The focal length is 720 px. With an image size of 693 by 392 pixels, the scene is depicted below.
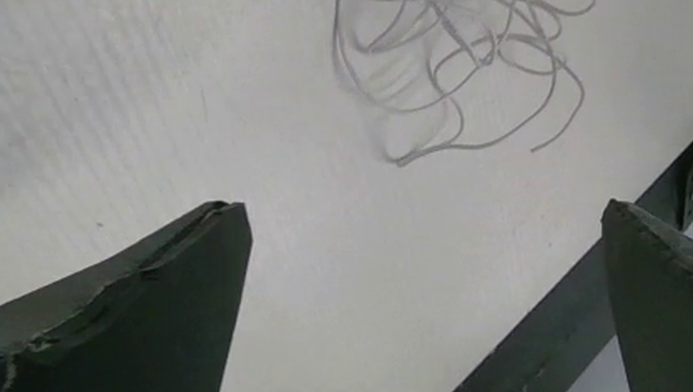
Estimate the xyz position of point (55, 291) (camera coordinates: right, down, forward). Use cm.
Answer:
(-3.8, 1.2, 10.1)

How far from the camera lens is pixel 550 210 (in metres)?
0.413

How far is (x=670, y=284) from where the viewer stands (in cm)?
10.4

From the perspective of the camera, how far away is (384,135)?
293 mm

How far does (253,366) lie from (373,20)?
14.5cm

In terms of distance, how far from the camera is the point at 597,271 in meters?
0.497

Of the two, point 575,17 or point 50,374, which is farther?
point 575,17

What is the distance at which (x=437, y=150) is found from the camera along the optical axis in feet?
1.046

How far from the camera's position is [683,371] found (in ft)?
0.327

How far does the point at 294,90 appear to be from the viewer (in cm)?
25.3

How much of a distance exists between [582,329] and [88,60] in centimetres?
42.1

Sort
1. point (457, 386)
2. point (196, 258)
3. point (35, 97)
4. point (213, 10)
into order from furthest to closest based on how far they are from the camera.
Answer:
1. point (457, 386)
2. point (213, 10)
3. point (35, 97)
4. point (196, 258)

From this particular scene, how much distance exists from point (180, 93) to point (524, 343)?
0.317 m

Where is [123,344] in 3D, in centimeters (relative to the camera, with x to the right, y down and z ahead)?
(-2.8, 1.8, 9.6)

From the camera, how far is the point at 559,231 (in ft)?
1.415

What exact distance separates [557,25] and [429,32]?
0.092m

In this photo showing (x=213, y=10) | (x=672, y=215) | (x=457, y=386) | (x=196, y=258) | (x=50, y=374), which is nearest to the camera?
(x=50, y=374)

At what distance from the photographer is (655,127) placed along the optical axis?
465 mm

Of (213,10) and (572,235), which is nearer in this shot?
(213,10)

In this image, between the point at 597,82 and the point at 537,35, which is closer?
the point at 537,35

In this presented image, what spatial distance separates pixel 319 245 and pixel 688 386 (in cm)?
20.7

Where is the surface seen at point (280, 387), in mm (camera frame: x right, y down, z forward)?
(-27, 80, 317)

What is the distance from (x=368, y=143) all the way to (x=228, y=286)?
155 millimetres
